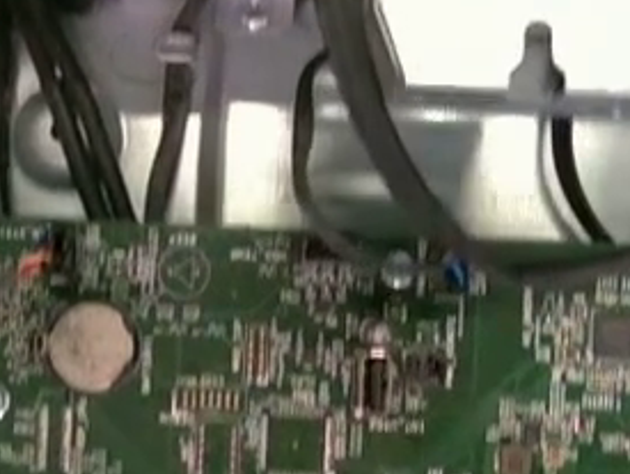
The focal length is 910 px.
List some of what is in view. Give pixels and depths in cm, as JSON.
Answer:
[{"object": "green motherboard", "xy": [287, 342], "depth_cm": 21.3}]

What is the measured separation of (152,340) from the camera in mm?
212

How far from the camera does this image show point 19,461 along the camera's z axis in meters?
0.20

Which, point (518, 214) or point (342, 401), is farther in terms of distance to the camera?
point (518, 214)

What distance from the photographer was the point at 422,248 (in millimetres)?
218

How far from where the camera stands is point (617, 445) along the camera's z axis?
21.5 cm

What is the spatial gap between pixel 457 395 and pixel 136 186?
0.312ft

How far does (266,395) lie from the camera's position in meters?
0.21

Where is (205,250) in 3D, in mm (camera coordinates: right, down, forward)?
(-26, 4, 216)

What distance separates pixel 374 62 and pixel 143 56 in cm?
10.5

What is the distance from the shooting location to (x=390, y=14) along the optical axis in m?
0.14

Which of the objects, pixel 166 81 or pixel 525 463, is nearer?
pixel 525 463

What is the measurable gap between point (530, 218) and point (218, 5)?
0.09 m

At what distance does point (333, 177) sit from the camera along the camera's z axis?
233 millimetres

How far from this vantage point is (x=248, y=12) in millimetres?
235

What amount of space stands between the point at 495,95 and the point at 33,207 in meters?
0.13

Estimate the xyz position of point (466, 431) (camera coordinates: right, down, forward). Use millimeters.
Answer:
(35, 46, 213)
